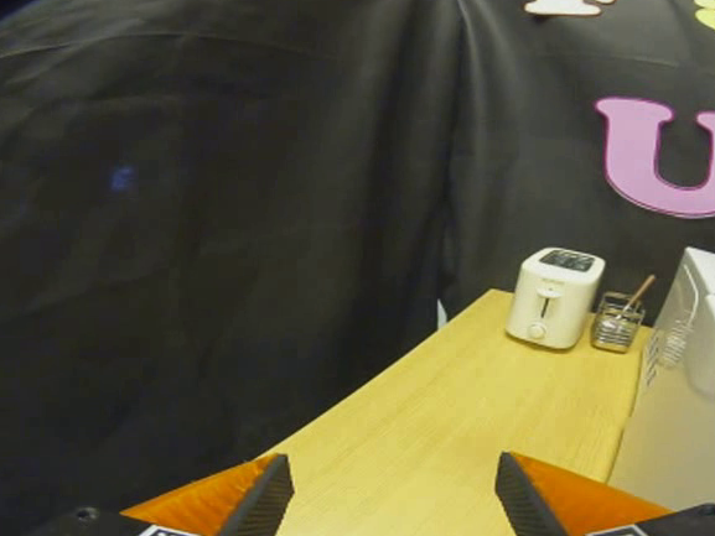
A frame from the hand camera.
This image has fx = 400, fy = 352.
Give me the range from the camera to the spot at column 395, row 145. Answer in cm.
69.8 cm.
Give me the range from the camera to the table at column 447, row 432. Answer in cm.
41.8 cm.
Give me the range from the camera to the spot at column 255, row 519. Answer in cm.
8.9 cm.
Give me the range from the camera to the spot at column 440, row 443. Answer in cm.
40.0 cm.
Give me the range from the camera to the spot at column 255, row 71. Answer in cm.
46.4 cm.
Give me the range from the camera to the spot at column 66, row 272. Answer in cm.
34.7 cm.
